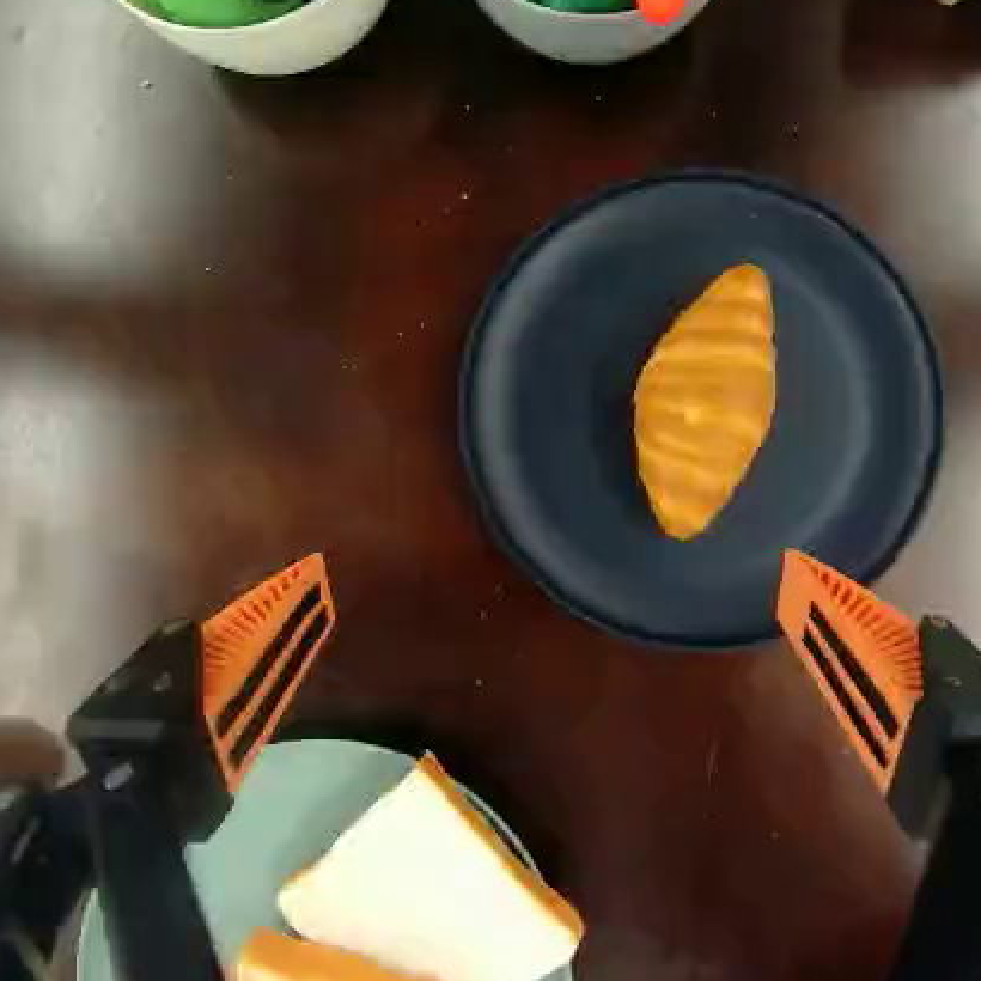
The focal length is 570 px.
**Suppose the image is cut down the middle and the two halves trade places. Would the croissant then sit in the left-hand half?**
Yes

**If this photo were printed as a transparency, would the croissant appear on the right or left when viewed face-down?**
Left

